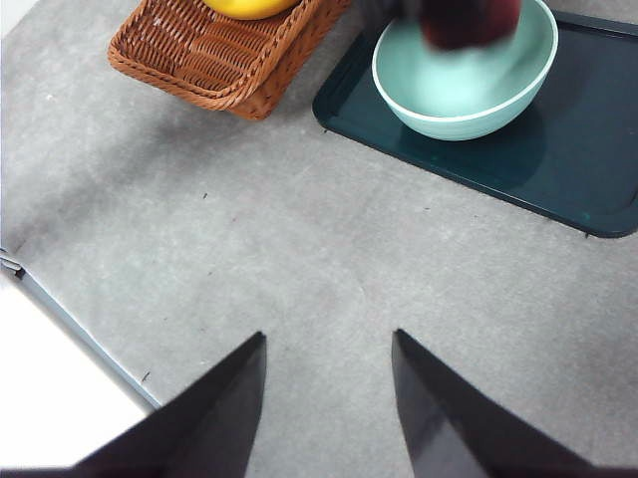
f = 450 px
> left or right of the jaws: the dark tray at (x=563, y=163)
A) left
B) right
B
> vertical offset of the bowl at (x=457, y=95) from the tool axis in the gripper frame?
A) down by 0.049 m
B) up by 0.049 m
B
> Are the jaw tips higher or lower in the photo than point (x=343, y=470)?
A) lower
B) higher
B
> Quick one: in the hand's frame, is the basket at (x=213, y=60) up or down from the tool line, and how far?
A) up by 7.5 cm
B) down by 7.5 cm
A
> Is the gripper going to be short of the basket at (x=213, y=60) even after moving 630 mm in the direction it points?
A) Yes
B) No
B
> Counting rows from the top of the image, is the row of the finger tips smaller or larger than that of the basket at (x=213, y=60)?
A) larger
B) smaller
A
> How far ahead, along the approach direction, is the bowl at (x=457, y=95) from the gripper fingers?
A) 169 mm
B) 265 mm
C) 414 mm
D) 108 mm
B
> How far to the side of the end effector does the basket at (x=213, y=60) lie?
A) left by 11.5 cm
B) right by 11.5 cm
A
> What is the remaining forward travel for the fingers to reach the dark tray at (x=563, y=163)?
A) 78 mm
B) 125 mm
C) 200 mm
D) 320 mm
C
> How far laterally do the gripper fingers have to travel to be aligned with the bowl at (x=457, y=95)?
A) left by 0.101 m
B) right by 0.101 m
B
